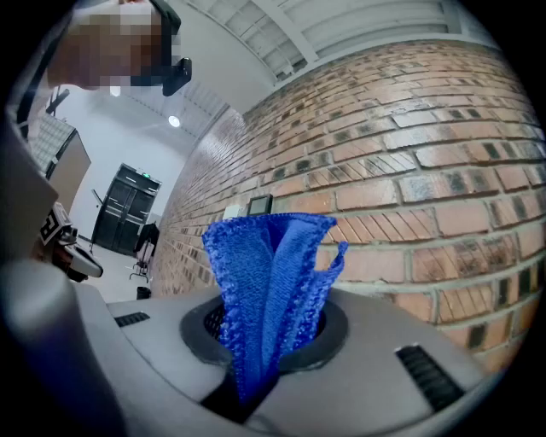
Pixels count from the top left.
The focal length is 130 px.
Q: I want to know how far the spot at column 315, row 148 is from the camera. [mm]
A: 335 millimeters.
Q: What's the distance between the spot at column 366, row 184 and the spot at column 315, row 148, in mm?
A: 184 millimeters.
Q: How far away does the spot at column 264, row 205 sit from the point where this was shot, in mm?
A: 368 millimeters.
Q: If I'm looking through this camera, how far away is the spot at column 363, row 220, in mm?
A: 214 millimeters.
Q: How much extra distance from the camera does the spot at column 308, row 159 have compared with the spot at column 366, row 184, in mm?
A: 113 millimeters.
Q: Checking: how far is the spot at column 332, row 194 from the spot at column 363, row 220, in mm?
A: 87 millimeters.
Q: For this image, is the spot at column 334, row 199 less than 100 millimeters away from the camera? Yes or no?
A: No.
